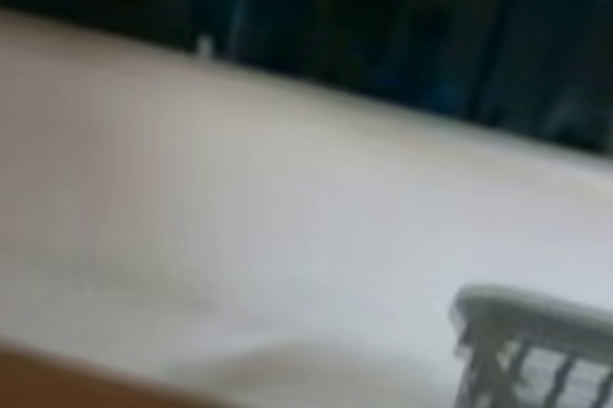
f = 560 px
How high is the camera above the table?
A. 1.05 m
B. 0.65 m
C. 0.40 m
C.
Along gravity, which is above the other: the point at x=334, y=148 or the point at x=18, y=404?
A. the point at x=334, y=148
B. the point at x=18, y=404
A.
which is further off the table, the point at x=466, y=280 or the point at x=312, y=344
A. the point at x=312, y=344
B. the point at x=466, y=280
B.
